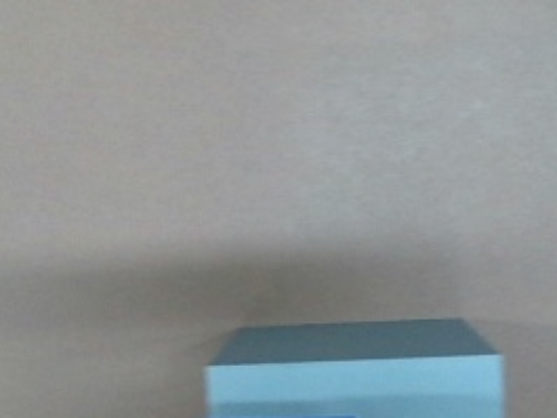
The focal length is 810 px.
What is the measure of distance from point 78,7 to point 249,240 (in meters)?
0.112

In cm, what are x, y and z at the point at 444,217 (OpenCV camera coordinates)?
(6.5, 0.4, 31.6)

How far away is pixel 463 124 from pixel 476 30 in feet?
0.118

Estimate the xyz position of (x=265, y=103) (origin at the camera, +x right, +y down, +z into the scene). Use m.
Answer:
(-0.005, -0.040, 0.320)

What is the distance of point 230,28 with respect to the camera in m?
0.321

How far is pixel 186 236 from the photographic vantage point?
32.4 cm

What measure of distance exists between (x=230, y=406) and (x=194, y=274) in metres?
0.086

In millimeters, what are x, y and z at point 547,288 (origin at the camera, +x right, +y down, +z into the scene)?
(106, 31, 313)

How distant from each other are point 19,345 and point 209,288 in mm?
81

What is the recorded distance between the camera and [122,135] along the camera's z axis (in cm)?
32.5

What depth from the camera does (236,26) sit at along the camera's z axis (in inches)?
12.62

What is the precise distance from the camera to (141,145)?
324 millimetres

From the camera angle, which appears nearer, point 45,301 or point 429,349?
point 429,349

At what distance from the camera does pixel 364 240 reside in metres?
0.318

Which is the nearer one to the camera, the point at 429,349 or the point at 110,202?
the point at 429,349

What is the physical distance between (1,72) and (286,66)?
4.42 inches

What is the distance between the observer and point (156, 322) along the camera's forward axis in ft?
1.067

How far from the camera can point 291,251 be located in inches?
12.62

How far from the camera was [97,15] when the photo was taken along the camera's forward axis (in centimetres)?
32.5

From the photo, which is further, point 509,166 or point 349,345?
point 509,166
